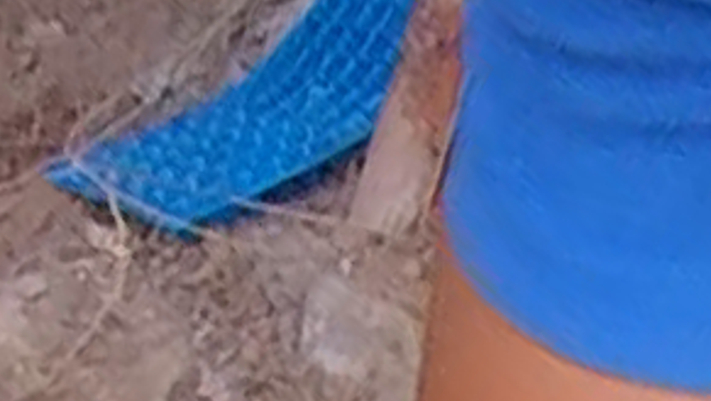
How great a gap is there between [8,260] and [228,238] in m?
0.215

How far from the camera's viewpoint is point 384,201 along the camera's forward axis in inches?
52.90

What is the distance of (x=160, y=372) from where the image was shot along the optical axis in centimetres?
128.6

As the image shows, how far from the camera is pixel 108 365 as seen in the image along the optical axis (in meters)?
1.280

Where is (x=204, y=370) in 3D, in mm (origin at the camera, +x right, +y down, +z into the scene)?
(-135, 151, 1292)

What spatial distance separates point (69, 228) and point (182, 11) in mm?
734

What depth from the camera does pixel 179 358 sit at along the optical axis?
1.303m

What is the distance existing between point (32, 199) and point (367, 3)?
0.491 meters

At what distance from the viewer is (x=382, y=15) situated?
179.7cm

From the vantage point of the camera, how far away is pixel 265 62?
1.723 metres

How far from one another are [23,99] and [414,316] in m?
0.830

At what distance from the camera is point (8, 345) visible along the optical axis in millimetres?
1260

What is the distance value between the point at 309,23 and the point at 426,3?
1.180ft

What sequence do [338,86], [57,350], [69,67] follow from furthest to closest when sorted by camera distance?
[69,67] > [338,86] > [57,350]

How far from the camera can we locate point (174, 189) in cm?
153.3

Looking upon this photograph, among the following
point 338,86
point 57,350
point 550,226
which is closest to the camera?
point 550,226

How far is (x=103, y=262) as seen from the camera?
4.569ft

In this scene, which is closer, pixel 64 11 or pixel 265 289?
pixel 265 289

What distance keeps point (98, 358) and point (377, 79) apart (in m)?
0.609

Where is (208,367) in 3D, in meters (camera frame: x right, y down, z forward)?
(-0.131, 0.149, 1.293)

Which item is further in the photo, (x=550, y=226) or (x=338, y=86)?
(x=338, y=86)

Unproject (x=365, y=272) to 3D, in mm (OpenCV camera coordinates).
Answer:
(9, 64, 1299)
